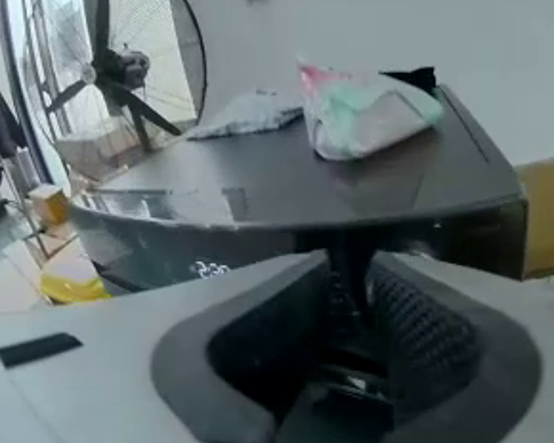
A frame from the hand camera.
Depth reading at pixel column 482, row 184?
23.0 centimeters

Depth reading at the washing machine at column 310, row 176?
36.2 centimeters

Depth reading at pixel column 467, row 226?
21.9 centimeters

Depth reading at pixel column 532, row 20?
60.7 centimeters

Depth reading at pixel column 205, row 251?
34.6 centimeters

